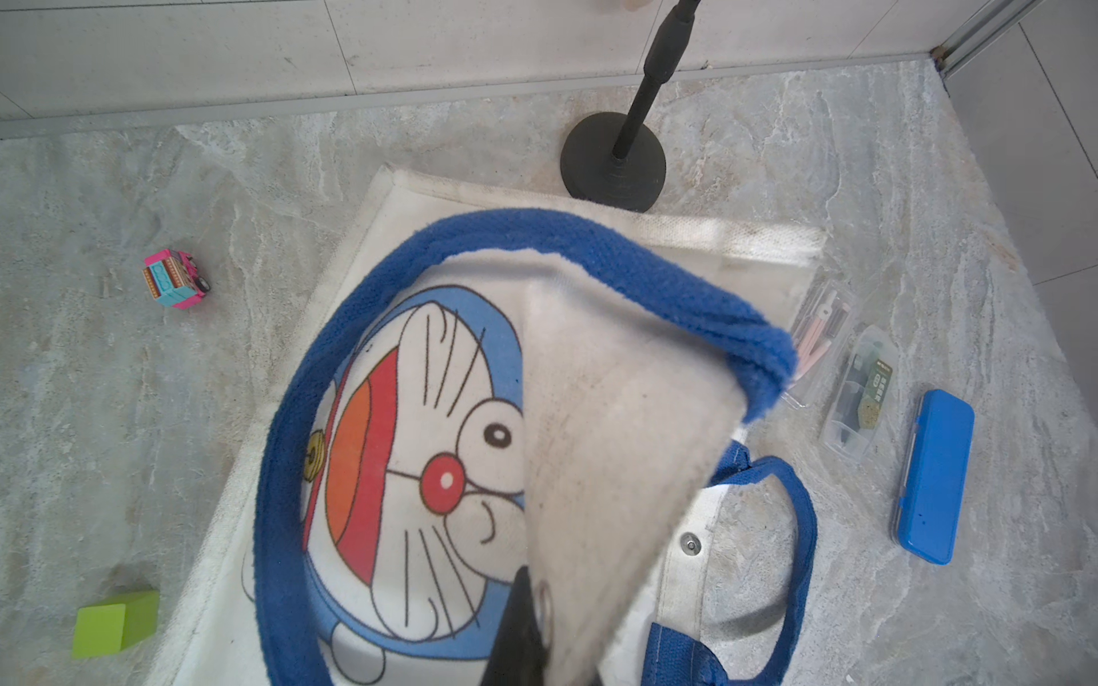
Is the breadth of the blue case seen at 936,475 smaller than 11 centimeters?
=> yep
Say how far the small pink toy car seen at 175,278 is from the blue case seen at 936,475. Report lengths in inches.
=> The distance is about 27.4 inches.
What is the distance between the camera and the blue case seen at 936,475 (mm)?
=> It's about 370 millimeters away.
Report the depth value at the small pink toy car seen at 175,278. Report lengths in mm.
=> The camera is 305 millimeters from the small pink toy car seen at 175,278.
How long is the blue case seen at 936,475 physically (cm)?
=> 15.7 centimeters or so.
